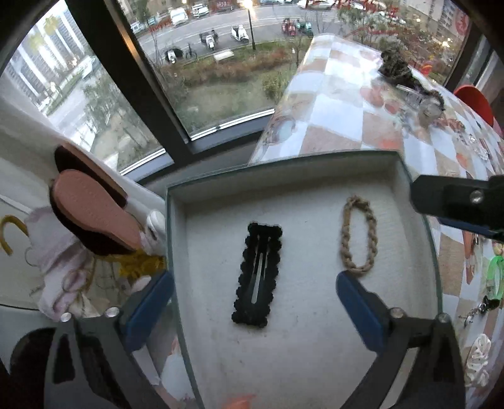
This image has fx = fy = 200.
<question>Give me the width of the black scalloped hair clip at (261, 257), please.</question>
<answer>2.6 centimeters</answer>
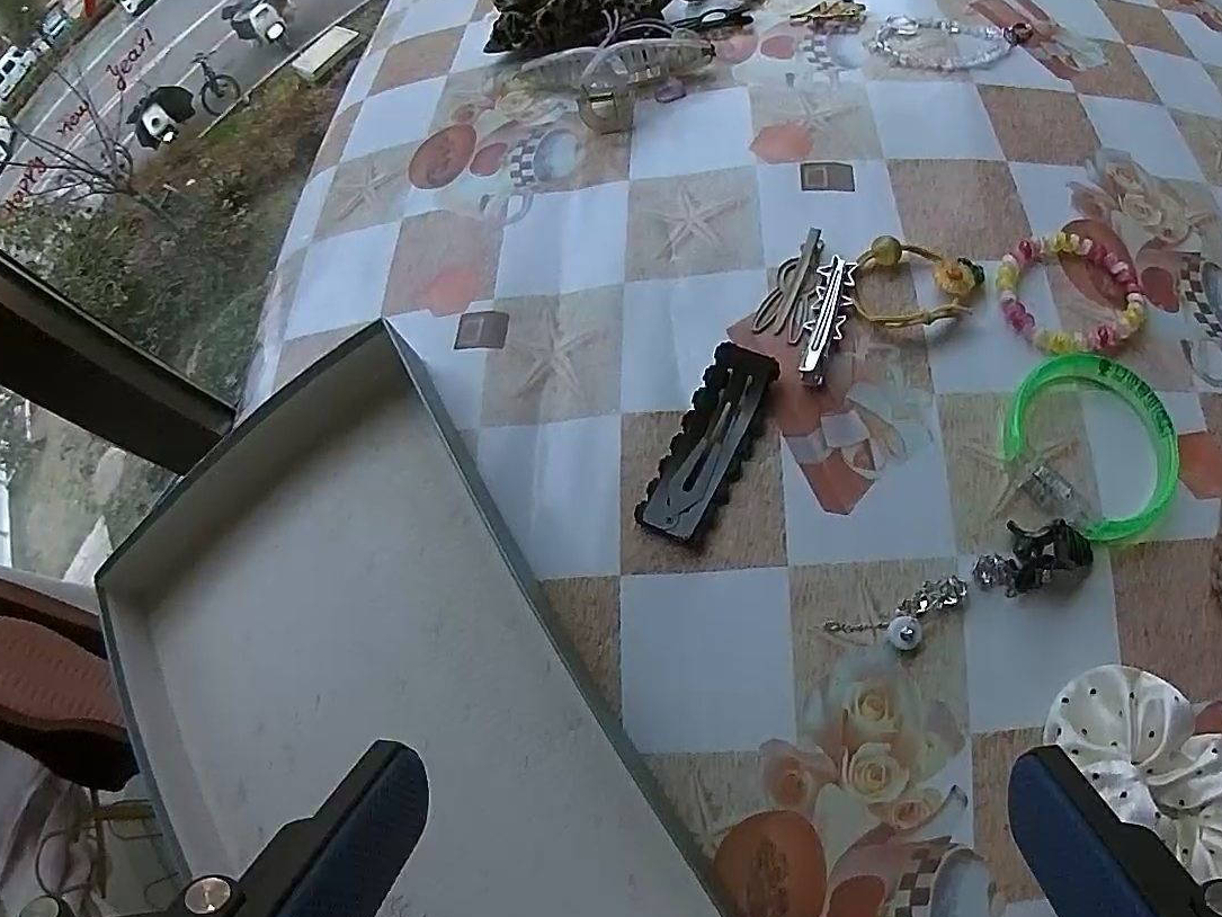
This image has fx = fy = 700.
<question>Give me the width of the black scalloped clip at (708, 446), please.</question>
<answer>2.8 centimeters</answer>
